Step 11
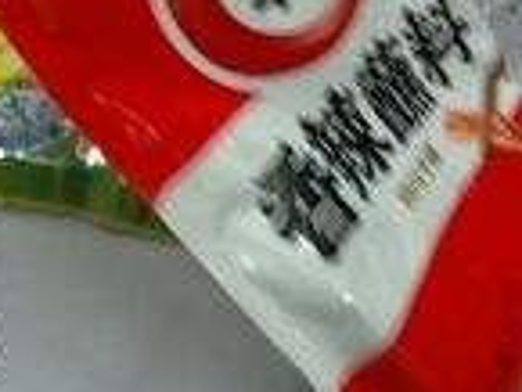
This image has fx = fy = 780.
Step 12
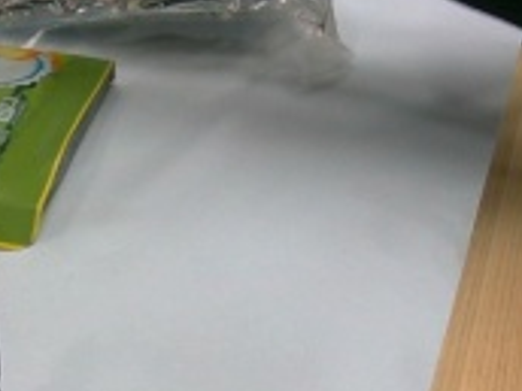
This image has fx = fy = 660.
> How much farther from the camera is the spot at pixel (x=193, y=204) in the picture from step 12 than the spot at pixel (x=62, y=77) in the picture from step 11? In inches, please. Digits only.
3.9
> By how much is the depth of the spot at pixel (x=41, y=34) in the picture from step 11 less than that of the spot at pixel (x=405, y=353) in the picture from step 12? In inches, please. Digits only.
1.9
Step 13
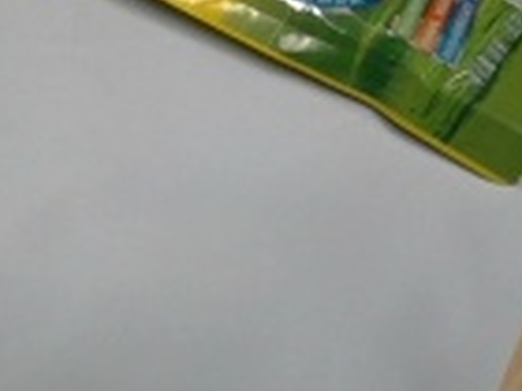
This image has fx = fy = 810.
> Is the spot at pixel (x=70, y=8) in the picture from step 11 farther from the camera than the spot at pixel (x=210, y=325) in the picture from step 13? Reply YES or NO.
NO
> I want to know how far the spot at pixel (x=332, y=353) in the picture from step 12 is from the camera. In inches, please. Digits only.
7.7
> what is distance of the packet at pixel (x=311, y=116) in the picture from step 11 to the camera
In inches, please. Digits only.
7.4
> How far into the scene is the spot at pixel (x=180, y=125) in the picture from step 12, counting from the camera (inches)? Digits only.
11.7
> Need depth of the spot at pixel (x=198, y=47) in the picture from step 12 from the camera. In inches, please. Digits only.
14.8
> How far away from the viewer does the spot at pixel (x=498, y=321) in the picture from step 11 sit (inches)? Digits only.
8.2
